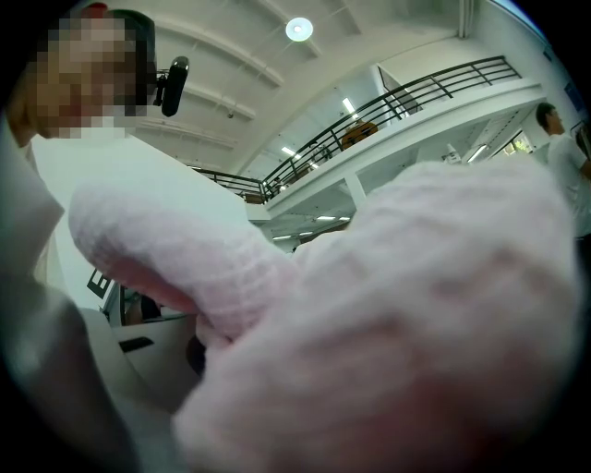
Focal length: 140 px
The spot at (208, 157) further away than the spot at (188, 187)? Yes.
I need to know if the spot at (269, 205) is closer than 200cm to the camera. No.
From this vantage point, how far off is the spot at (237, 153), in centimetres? 497cm.
